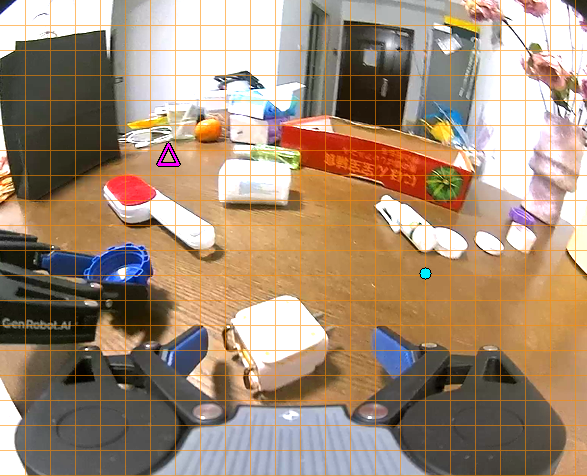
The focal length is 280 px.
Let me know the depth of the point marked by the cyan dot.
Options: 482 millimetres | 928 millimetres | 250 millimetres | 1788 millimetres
250 millimetres
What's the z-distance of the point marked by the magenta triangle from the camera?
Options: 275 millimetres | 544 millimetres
544 millimetres
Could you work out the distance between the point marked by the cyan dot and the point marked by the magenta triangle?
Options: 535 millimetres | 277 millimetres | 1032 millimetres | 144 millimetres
535 millimetres
